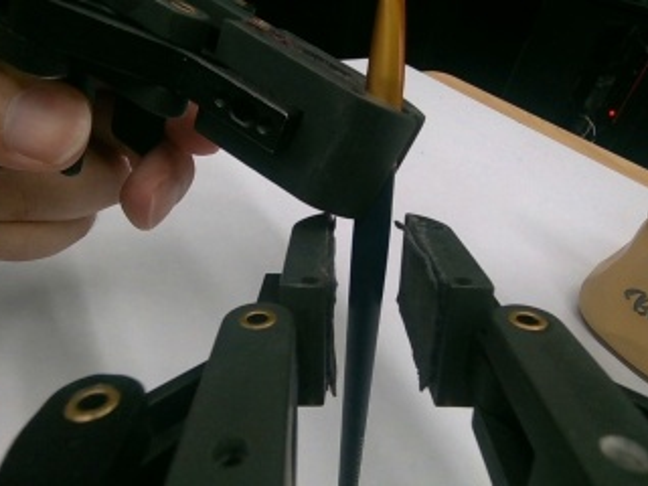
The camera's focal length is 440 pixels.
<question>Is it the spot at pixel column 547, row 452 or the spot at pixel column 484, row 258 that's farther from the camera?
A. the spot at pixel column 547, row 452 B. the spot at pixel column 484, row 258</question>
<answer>B. the spot at pixel column 484, row 258</answer>
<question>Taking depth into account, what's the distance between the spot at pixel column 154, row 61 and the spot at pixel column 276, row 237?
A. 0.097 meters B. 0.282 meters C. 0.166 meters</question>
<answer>C. 0.166 meters</answer>
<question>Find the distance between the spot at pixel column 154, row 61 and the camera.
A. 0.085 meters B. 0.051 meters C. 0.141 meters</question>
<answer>A. 0.085 meters</answer>
